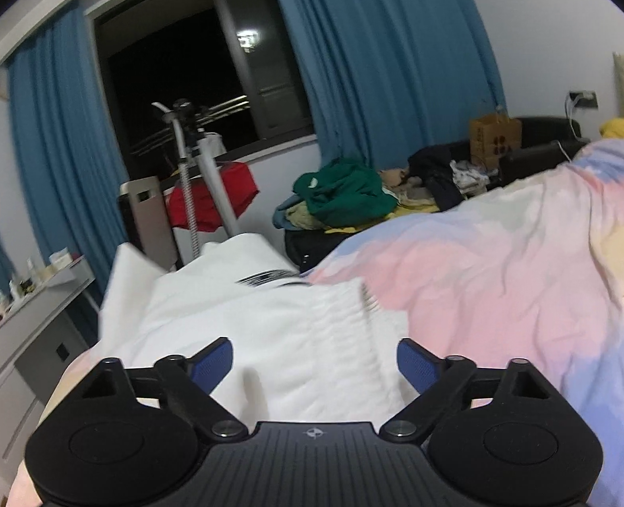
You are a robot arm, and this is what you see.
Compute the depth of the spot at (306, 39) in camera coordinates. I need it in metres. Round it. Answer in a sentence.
From the viewpoint of this photo, the spot at (306, 39) is 1.3 m away.
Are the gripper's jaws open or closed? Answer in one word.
Open
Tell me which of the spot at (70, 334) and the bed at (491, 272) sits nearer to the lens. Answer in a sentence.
From the camera's viewpoint, the closer of the spot at (70, 334) and the bed at (491, 272) is the bed at (491, 272).
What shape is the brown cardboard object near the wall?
Box-shaped
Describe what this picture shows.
A black gripper with blue pads is held over a white garment on a bed with pastel bedding, in a bedroom with blue curtains and a pile of clothes in the background.
